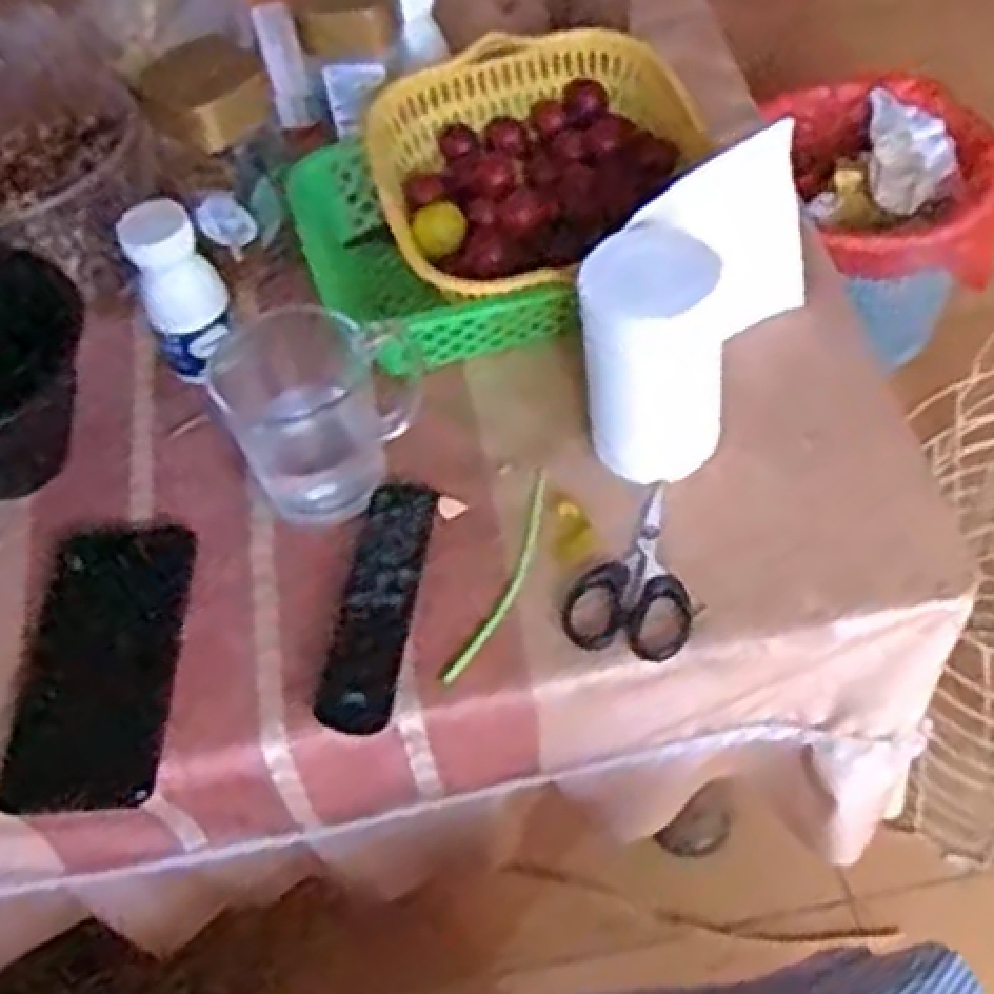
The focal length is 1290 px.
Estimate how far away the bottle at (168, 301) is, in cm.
74.8
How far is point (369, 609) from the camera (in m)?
0.662
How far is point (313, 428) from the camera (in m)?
0.666
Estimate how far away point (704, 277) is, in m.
0.694
